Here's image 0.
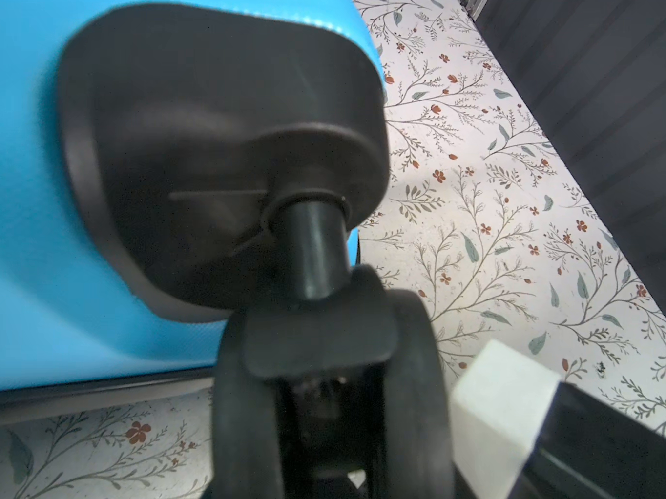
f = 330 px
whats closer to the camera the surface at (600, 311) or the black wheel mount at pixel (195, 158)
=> The black wheel mount at pixel (195, 158).
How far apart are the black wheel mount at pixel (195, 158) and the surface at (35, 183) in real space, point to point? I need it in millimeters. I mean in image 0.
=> Approx. 37 mm.
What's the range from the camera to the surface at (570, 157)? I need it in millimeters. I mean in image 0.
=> Approx. 514 mm.
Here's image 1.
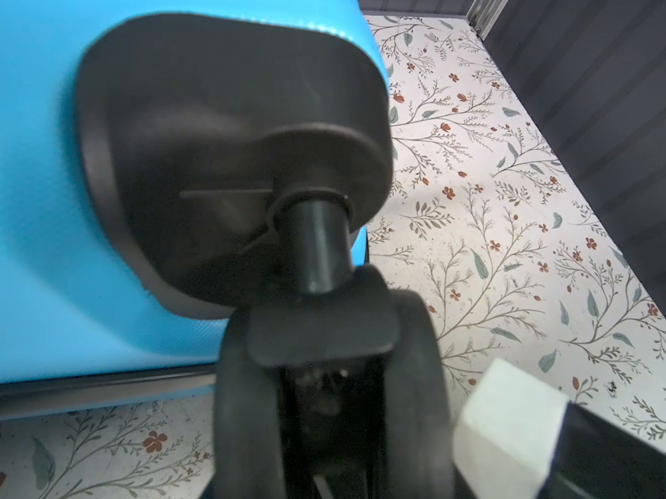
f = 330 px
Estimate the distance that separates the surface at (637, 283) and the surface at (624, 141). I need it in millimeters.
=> Approx. 191 mm.
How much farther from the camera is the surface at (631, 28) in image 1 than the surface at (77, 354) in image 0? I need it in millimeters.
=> 332 mm.
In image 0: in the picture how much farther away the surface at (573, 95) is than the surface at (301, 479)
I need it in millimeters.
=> Approx. 430 mm.
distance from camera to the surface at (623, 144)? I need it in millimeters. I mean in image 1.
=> Approx. 458 mm.
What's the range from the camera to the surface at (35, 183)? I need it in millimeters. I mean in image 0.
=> Approx. 69 mm.
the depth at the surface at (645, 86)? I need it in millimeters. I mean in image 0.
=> Approx. 414 mm.
